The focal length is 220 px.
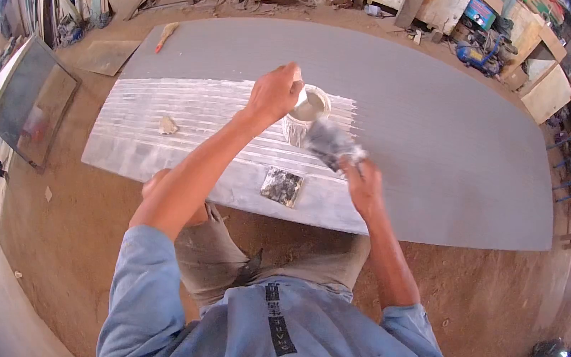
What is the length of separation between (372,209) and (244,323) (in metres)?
0.267

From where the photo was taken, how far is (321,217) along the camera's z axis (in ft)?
1.726

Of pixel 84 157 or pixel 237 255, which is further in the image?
pixel 84 157

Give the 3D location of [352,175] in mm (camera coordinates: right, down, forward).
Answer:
(109, -6, 346)

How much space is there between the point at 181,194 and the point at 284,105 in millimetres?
212

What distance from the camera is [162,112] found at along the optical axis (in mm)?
592

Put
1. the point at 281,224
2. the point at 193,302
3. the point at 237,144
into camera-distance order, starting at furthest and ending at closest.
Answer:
the point at 281,224
the point at 193,302
the point at 237,144

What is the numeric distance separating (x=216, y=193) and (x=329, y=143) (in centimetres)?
31.0

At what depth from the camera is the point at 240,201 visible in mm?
530

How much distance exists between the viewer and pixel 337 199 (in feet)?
1.752

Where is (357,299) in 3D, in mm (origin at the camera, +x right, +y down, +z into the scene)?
(296, 492, 763)

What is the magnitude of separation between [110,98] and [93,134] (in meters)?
0.162

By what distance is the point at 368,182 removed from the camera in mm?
342

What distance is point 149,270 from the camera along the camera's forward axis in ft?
0.646

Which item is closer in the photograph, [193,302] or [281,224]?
[193,302]

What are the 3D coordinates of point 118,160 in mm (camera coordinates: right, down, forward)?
(-554, -60, 572)

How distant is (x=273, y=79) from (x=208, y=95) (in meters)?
0.352

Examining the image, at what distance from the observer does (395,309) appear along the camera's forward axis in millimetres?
322

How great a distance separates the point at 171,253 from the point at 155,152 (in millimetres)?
431

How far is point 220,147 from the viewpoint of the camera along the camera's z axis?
1.028 ft

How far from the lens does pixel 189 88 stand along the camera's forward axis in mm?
618

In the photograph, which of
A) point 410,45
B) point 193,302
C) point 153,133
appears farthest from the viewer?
point 410,45

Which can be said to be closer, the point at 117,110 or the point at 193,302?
the point at 193,302
